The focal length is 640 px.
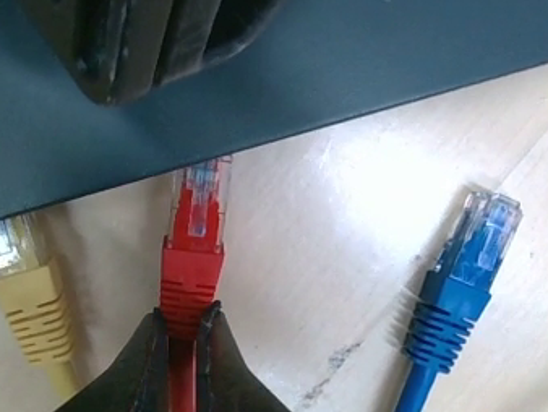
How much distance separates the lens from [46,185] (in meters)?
0.118

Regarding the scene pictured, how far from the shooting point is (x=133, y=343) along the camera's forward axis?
11.9 centimetres

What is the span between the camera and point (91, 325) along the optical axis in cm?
14.7

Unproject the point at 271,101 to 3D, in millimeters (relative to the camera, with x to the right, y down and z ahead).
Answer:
(-1, -20, 123)

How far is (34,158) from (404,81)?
72 millimetres

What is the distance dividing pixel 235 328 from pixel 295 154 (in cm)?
4.4

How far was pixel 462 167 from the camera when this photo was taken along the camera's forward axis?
0.522 feet

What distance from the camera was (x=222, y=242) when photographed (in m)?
0.149

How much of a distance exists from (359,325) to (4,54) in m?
0.102

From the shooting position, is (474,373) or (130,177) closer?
(130,177)

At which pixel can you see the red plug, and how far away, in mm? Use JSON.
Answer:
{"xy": [198, 232], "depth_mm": 138}

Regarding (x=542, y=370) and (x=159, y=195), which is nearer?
(x=159, y=195)

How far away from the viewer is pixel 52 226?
0.142 metres

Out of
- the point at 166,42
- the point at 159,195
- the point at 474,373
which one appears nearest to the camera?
the point at 166,42

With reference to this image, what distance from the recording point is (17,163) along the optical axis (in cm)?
11.6

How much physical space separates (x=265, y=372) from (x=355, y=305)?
0.028 meters

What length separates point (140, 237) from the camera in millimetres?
146

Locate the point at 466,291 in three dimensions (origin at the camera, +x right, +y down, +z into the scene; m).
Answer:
(0.044, 0.020, 0.151)
